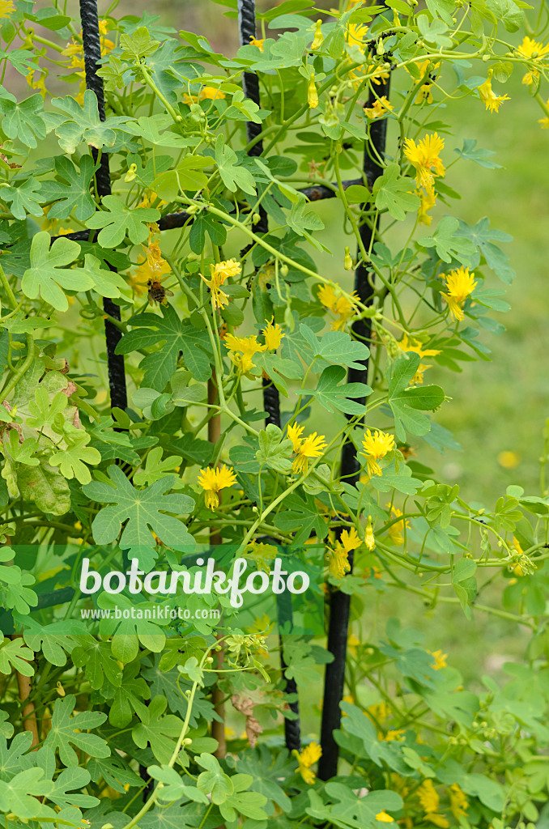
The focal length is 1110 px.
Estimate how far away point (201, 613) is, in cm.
62.2
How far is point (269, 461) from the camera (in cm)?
61.2
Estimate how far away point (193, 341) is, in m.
0.667
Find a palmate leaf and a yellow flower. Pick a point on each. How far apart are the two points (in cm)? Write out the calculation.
Palmate leaf: at (139, 512), depth ~ 62.2 cm
Yellow flower: at (425, 159), depth ~ 67.0 cm
Gap in the image plane ~ 26.7 cm
Depth gap = 67.0 - 62.2 = 4.8 cm
Total distance = sqrt(gap in the image plane**2 + depth gap**2) = sqrt(26.7**2 + 4.8**2) = 27.1 cm
